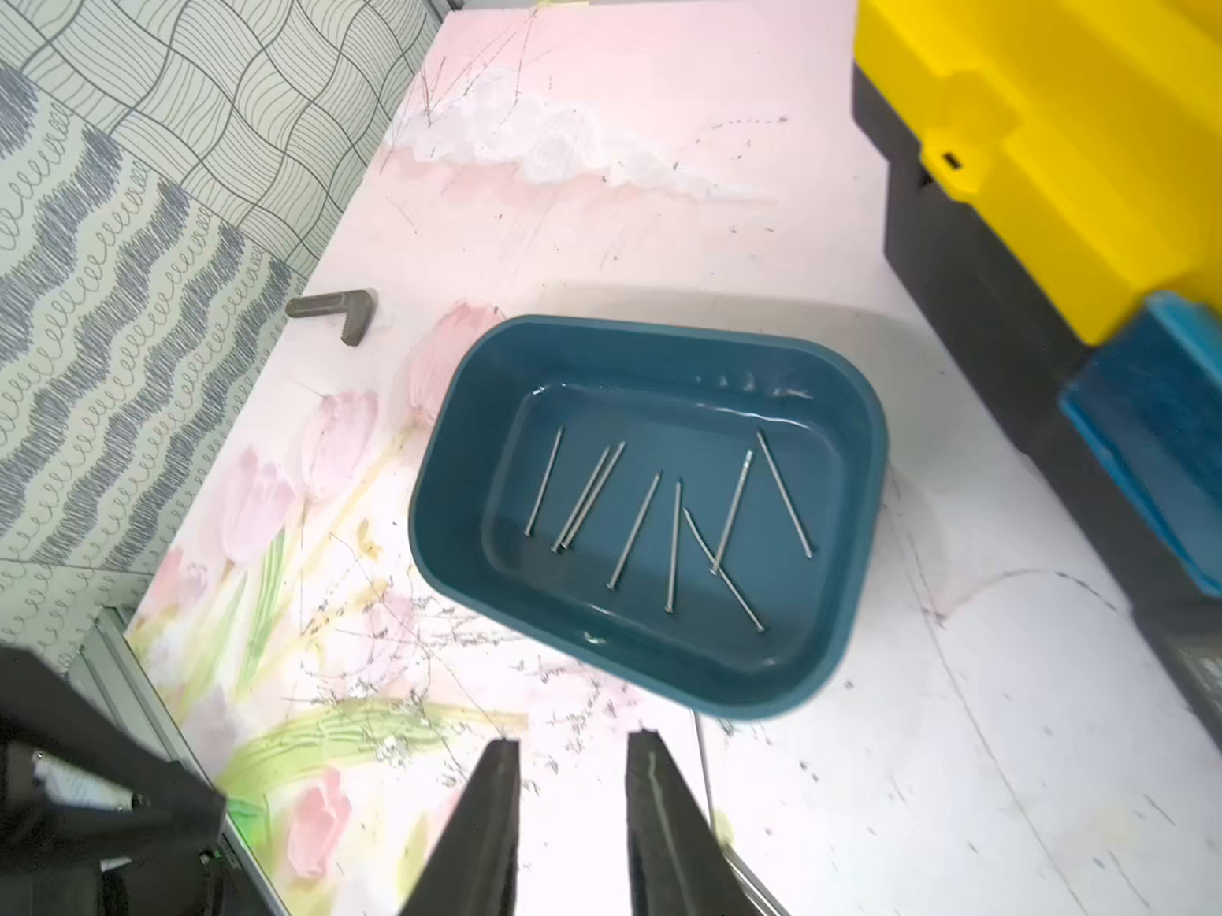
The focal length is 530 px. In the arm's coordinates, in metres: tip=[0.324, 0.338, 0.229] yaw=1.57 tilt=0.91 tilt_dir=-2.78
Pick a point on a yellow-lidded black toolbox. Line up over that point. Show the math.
Yellow-lidded black toolbox: pixel (1087, 163)
Where the gripper would land: (714, 716)
Gap right in the image ≈ 0.123 m
Gap up in the image ≈ 0.130 m
Image right, in the arm's axes = (cos(yaw), sin(yaw)) = (cos(1.57), sin(1.57)) = (0.001, 1.000)
Image up, in the arm's axes = (-sin(yaw), cos(yaw)) = (-1.000, 0.001)
Move = gap right × image right + gap up × image up = 0.123 × (0.001, 1.000) + 0.130 × (-1.000, 0.001) = (-0.130, 0.123) m
Goal = tip + move = (0.324, 0.338) + (-0.130, 0.123) = (0.194, 0.461) m
Length of the move = √((-0.130)² + 0.123²) = 0.179 m
Already lined up (within 0.02 m)? 0.179 ≥ 0.02, so no
